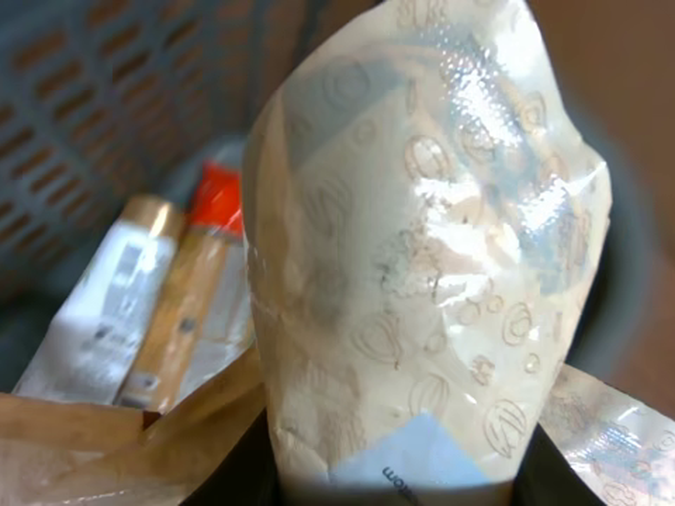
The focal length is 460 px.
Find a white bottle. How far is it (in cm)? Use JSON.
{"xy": [80, 364], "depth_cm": 32.5}
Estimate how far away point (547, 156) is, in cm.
7.3
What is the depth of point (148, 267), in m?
0.343
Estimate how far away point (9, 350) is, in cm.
34.1
